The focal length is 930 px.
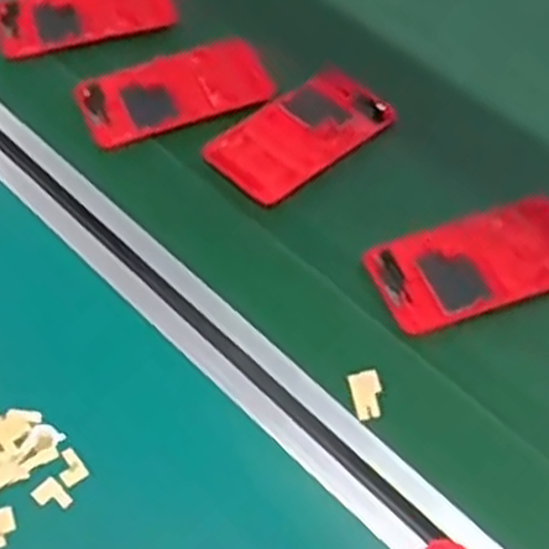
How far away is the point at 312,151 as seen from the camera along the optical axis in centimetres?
59.4

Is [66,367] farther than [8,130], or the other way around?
[66,367]

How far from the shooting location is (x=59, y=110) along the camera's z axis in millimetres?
638

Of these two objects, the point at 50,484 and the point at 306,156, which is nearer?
the point at 50,484

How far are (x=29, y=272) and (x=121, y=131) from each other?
14.6cm

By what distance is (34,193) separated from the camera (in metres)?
0.64

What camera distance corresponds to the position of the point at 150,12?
666 mm

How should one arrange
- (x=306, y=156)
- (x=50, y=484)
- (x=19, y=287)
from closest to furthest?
(x=50, y=484) → (x=306, y=156) → (x=19, y=287)

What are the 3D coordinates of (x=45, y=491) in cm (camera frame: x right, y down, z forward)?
(-11.3, 10.7, 45.4)

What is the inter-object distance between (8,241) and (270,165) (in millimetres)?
209

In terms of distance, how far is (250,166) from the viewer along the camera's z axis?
0.57m

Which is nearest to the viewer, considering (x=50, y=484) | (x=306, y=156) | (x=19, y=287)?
(x=50, y=484)

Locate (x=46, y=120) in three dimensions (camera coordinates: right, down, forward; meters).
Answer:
(-0.156, -0.105, 0.632)

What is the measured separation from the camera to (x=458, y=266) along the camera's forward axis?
1.772 ft

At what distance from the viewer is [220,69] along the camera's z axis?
0.63m

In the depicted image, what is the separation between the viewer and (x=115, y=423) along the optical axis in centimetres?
71.4

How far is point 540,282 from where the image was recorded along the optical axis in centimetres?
54.3

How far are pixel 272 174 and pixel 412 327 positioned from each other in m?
0.13

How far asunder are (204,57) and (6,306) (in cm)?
23.3

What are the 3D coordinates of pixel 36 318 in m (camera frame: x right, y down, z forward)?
(-0.177, 0.033, 0.684)

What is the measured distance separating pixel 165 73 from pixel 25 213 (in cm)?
13.7

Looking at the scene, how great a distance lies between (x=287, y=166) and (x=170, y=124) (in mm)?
87

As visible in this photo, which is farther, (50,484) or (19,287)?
(19,287)
